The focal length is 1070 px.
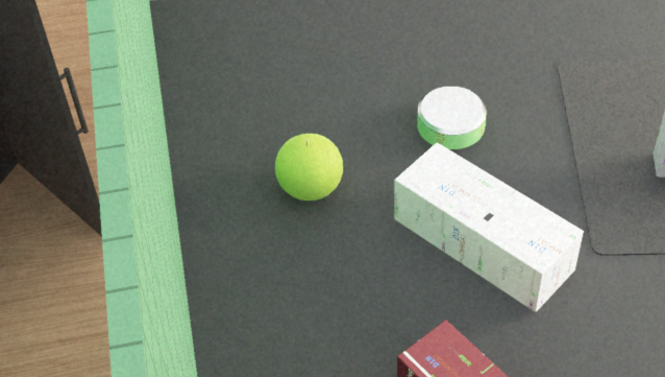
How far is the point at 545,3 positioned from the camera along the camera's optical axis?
1.499 metres

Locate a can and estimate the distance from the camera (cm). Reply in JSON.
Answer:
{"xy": [451, 117], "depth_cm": 130.9}

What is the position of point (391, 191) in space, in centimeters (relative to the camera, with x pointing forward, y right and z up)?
(128.1, 7.1, -0.4)

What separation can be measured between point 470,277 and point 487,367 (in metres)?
0.177

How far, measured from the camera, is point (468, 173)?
1199 millimetres

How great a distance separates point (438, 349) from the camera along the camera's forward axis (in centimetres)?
104.7

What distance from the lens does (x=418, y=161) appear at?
1215 millimetres

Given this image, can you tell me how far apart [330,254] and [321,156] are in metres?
0.113

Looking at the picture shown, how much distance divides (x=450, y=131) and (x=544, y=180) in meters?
0.128

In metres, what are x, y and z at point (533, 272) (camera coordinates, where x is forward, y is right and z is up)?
(1.114, 0.211, -0.088)

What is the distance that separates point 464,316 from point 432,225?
0.112 metres

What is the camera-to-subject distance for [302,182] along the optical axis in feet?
4.027

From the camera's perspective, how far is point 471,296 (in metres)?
1.176

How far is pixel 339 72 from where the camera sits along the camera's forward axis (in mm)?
1422

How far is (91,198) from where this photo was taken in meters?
2.193

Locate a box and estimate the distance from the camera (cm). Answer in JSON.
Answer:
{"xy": [487, 226], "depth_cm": 114.9}
